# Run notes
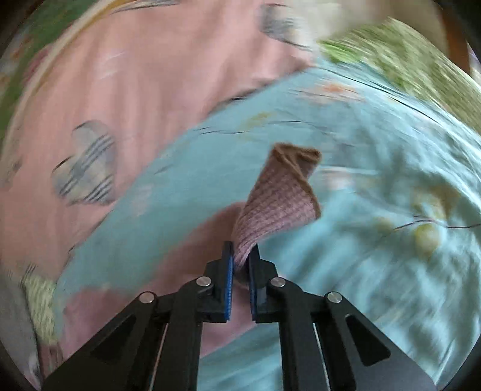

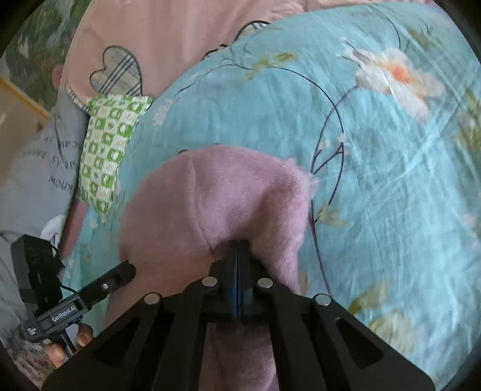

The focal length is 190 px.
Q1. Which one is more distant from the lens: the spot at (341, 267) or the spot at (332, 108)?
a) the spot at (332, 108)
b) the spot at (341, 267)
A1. a)

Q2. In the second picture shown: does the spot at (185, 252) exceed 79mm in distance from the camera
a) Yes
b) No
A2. a)

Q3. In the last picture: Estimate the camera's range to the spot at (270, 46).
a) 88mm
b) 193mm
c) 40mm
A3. b)

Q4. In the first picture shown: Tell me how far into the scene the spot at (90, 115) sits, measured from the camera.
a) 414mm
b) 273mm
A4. b)

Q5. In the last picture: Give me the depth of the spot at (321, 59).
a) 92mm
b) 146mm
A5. b)

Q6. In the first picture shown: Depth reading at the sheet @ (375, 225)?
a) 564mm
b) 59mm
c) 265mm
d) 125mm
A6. d)

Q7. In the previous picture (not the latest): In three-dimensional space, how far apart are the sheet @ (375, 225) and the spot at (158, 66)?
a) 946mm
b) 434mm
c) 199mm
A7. b)

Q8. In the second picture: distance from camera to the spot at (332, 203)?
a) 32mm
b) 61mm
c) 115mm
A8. c)

